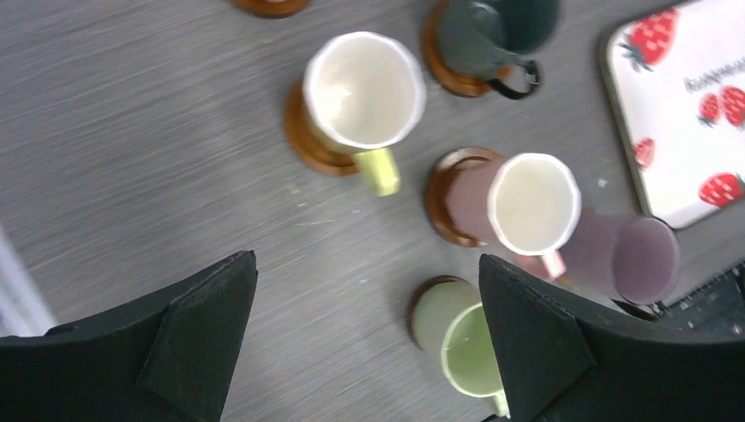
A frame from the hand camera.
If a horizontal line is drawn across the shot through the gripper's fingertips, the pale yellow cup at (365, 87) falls above it.
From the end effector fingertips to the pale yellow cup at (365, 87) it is 9.2in.
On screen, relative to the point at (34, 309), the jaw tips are higher.
